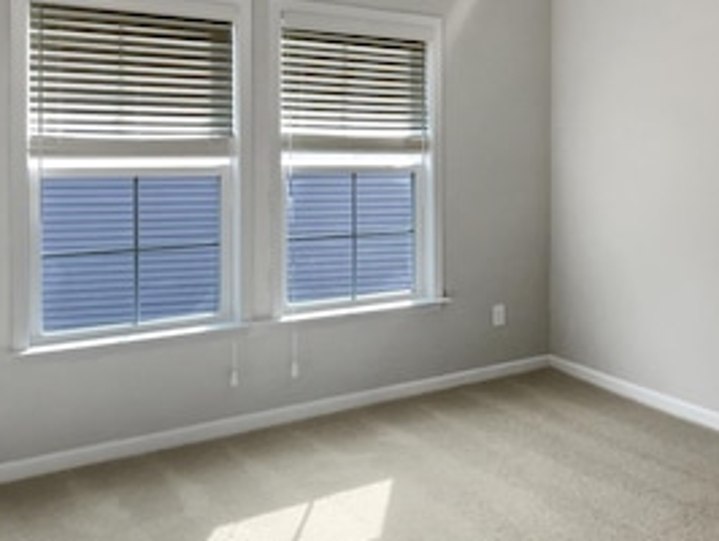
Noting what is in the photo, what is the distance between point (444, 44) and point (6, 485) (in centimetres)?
295

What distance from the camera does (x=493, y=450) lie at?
3.94 meters

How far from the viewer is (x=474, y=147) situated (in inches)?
190

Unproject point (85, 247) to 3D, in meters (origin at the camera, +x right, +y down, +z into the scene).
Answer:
(-1.16, -0.10, 3.99)

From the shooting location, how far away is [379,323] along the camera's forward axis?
15.2 ft

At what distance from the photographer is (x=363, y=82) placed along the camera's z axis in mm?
4510

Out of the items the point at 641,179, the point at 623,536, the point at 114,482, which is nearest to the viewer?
the point at 623,536

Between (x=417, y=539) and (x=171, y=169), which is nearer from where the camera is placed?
(x=417, y=539)

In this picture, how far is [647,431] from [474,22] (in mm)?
2387

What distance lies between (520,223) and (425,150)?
0.76 m

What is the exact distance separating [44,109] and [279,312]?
1.36 metres

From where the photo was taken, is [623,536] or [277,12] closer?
[623,536]

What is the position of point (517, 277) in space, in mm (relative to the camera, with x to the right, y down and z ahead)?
(946, 39, 5061)

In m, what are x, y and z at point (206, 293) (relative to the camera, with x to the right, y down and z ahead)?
(-0.69, 0.10, 4.24)

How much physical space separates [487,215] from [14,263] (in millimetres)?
2411

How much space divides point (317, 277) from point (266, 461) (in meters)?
1.01

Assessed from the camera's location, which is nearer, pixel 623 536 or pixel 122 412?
pixel 623 536

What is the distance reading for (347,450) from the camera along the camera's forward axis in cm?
401

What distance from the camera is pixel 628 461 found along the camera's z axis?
12.3ft

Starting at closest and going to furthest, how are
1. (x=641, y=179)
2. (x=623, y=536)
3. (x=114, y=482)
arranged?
(x=623, y=536), (x=114, y=482), (x=641, y=179)

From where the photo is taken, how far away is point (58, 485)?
12.3 ft

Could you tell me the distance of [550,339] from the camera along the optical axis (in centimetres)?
524

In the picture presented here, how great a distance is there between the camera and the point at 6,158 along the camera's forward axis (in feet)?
12.3
